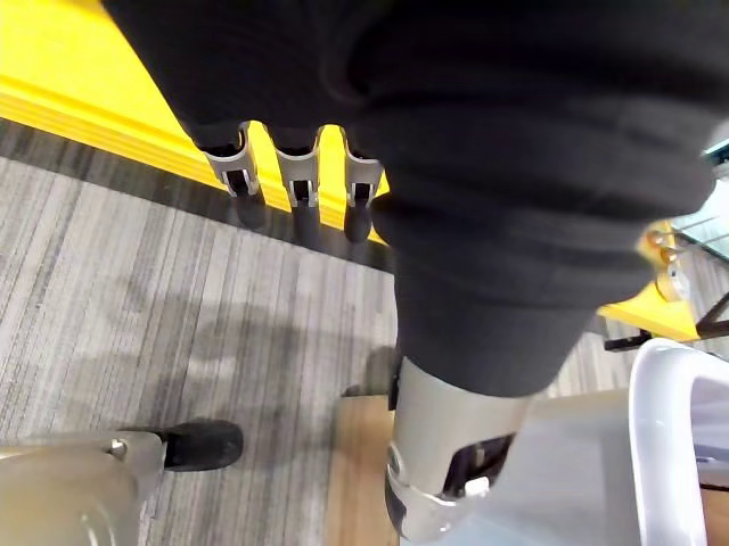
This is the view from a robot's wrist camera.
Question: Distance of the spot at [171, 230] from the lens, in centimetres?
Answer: 60.6

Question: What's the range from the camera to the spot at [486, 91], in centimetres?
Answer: 4.7

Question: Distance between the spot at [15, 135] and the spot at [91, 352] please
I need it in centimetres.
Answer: 36.6

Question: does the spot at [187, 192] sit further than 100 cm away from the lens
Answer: No

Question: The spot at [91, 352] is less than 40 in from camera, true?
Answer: Yes

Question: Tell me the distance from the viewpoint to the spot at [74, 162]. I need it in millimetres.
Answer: 569

